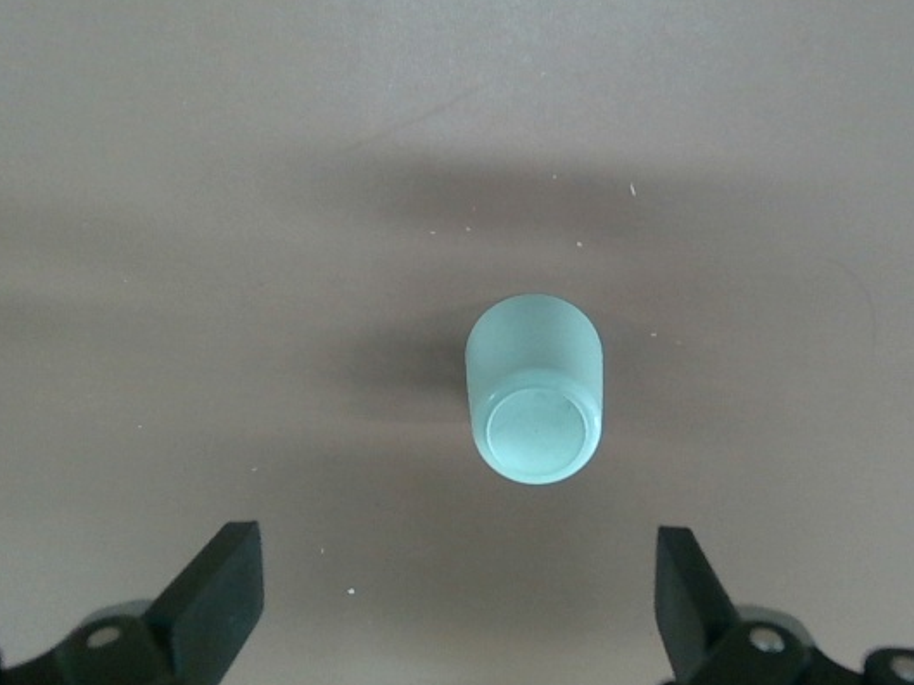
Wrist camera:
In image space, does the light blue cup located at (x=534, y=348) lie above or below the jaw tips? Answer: above
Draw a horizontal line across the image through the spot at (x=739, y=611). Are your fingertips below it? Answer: no
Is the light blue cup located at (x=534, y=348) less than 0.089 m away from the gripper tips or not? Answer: no
